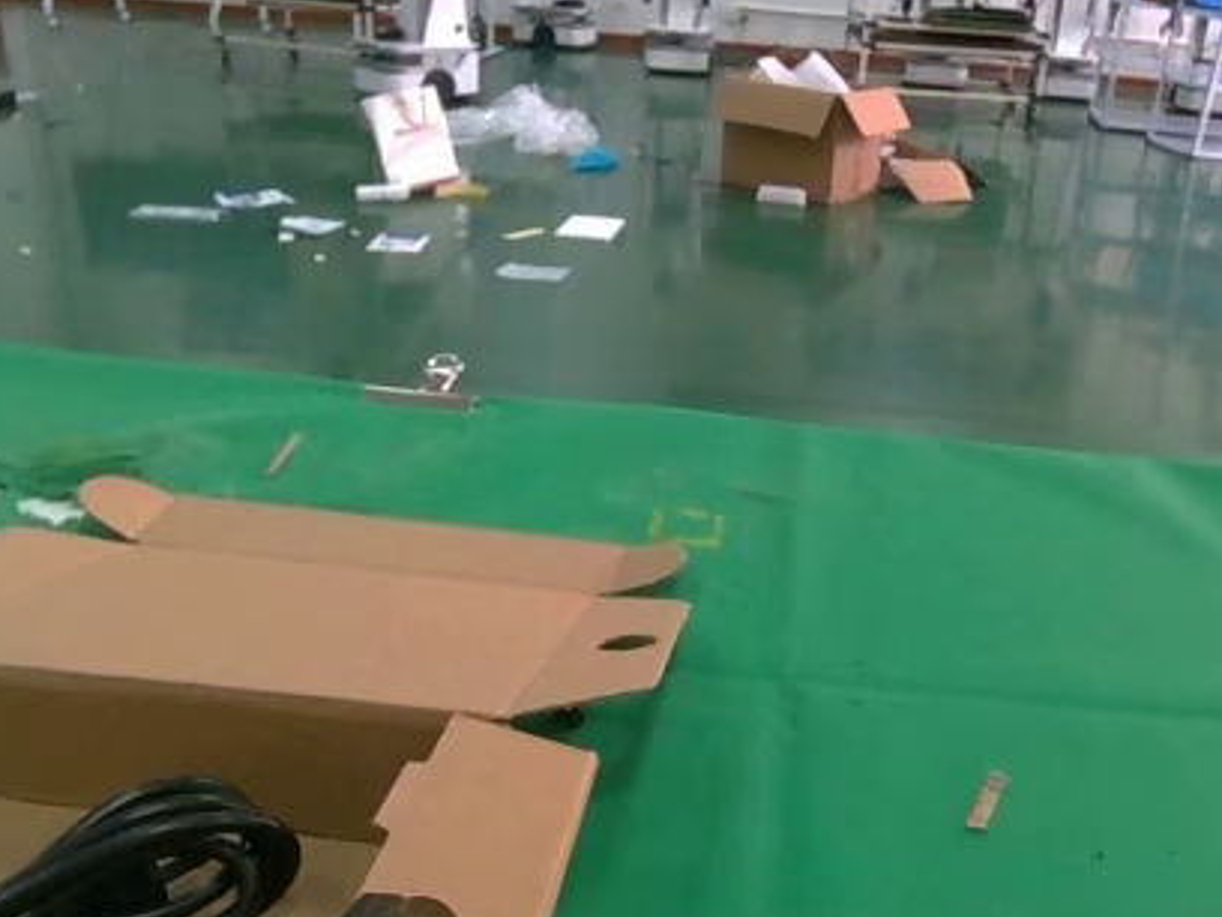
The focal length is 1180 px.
the plain-lidded brown box at (798, 136) major axis length	0.56 m
object width the plain-lidded brown box at (798, 136)	0.34 m
depth reading for the plain-lidded brown box at (798, 136)	4.01 m
